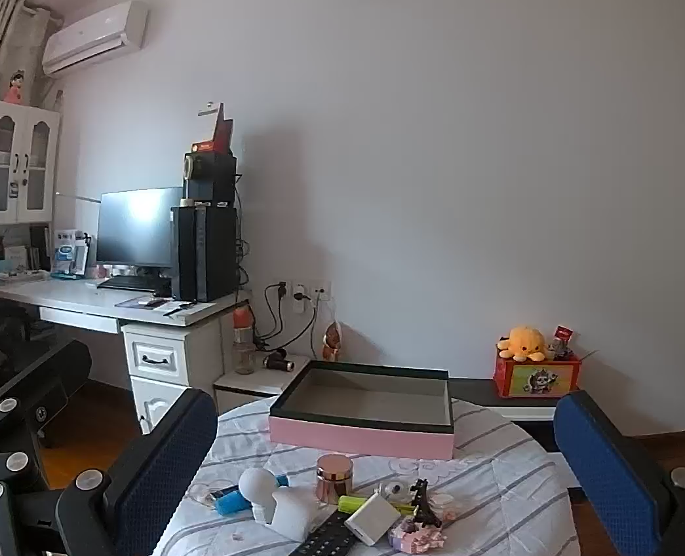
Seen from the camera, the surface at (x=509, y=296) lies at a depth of 1.59 m.
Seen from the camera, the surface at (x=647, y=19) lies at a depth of 1.28 m.
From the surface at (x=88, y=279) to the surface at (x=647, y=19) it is 3.26 m.
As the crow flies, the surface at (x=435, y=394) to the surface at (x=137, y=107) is 2.06 m.
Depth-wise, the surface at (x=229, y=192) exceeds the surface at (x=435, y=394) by 0.86 m.
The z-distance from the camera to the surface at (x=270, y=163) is 1.73 m.
